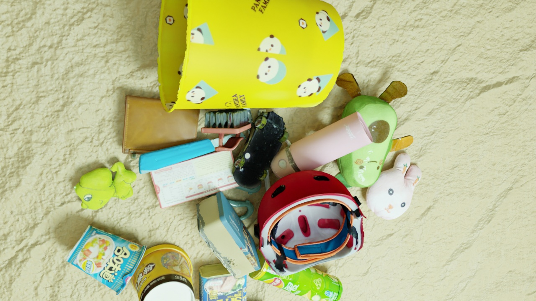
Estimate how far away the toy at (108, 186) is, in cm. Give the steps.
Edge pixels: (77, 195), (136, 174)
Real size across the line of sight ~ 11.2 cm
Size in pixels = sqrt((136 - 77)**2 + (195 - 174)**2) = 63 px
Focal length ~ 380 px
Distance from the camera = focal length * real size / size in pixels = 380 * 11.2 / 63 = 67.6 cm
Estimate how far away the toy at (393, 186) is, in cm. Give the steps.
Edge pixels: (416, 165), (374, 213)
Real size across the line of sight ~ 14.8 cm
Size in pixels = sqrt((416 - 374)**2 + (213 - 165)**2) = 64 px
Distance from the camera = focal length * real size / size in pixels = 380 * 14.8 / 64 = 87.9 cm
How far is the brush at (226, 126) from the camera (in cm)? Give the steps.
Edge pixels: (201, 128), (250, 128)
Real size across the line of sight ~ 8.7 cm
Size in pixels = 250 - 201 = 49 px
Distance from the camera = focal length * real size / size in pixels = 380 * 8.7 / 49 = 67.5 cm
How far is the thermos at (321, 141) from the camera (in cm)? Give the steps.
Edge pixels: (272, 170), (367, 126)
Real size across the line of sight ~ 20.4 cm
Size in pixels = sqrt((367 - 272)**2 + (170 - 126)**2) = 105 px
Distance from the camera = focal length * real size / size in pixels = 380 * 20.4 / 105 = 73.8 cm
